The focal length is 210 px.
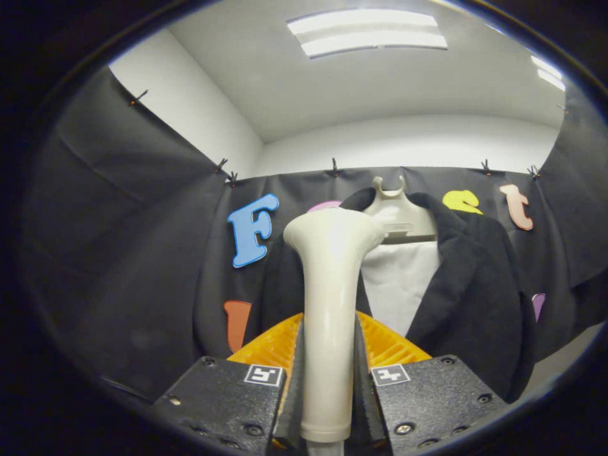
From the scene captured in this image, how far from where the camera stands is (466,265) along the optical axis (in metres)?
0.197

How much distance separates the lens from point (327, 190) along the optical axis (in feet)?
3.121

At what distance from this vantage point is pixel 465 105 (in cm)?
114.0

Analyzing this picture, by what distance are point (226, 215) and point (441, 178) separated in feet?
3.492

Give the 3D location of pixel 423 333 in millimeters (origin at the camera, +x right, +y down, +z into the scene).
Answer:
(126, 133, 171)

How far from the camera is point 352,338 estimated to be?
103 millimetres

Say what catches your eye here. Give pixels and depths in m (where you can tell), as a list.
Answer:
- pale hanger (393,209)
- cream garment steamer (330,298): 0.116 m
- black jacket (472,298): 0.178 m

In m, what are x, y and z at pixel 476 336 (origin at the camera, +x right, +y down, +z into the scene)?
(0.199, 0.148, 0.147)

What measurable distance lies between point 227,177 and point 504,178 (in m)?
1.538

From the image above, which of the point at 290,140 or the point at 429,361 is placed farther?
the point at 290,140

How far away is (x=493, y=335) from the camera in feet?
0.448

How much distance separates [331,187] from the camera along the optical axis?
0.956 meters

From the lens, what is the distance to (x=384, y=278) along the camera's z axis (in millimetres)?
238

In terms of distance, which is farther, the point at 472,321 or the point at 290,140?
the point at 290,140

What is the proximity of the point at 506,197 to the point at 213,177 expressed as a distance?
147.9cm

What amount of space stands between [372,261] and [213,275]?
0.754m

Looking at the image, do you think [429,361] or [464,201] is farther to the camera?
[464,201]

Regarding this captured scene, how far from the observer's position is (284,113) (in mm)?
1729
